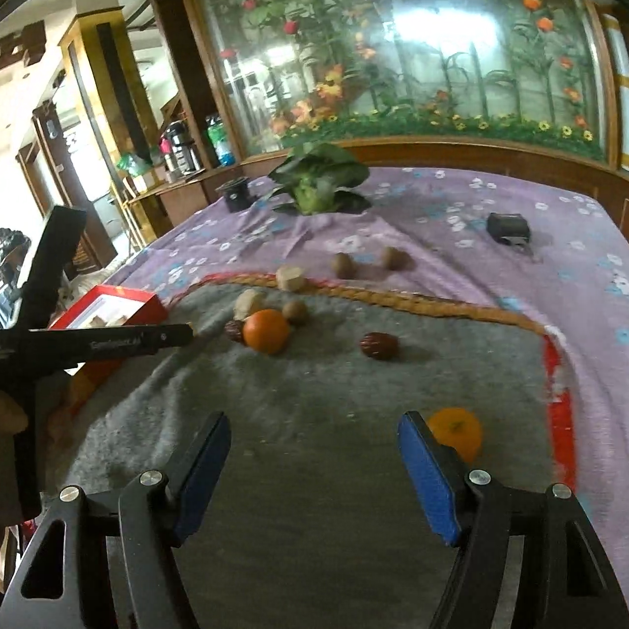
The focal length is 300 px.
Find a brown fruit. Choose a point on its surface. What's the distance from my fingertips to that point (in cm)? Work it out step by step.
Where the fingertips would meet: at (312, 423), depth ~ 12.9 cm
Brown fruit: at (379, 346), depth ~ 20.6 cm
Ahead = object depth - fingertip depth = 20.6 - 12.9 = 7.7 cm
Right of the fingertips ~ 4.7 cm
Down from the fingertips ~ -3.2 cm
Total distance = sqrt(ahead**2 + right**2 + down**2) = sqrt(7.7**2 + 4.7**2 + (-3.2)**2) = 9.6 cm
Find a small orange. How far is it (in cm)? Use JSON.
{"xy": [455, 428], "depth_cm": 13.4}
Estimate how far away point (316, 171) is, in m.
0.392
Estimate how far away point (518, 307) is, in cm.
21.7
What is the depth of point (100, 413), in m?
0.231
